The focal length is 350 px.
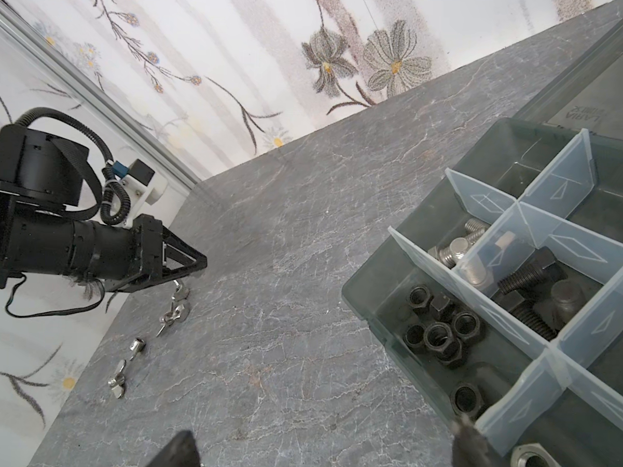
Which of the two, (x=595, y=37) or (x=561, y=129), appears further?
(x=595, y=37)

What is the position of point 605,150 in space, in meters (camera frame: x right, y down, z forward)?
(0.195, -0.051, 0.229)

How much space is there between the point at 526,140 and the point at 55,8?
2.621 ft

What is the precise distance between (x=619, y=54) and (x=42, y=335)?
932 millimetres

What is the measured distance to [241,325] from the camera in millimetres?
442

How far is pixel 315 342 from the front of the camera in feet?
1.142

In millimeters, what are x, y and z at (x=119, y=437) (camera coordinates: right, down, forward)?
(-259, 260, 473)

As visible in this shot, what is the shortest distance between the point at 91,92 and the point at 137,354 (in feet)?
1.778

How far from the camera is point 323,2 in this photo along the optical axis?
1.661ft

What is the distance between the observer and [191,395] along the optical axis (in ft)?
1.397

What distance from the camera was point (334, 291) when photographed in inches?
14.71

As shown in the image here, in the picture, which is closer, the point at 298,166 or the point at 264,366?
the point at 264,366

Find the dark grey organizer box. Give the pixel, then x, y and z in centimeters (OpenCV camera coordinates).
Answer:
[373,296], at (5.6, 5.3, 31.0)

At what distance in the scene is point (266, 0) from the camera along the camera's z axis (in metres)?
0.533

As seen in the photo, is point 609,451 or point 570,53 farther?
point 570,53

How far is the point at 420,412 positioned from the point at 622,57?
1.109 feet

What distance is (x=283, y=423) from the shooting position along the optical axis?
31.7 cm

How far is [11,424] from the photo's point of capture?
628 mm
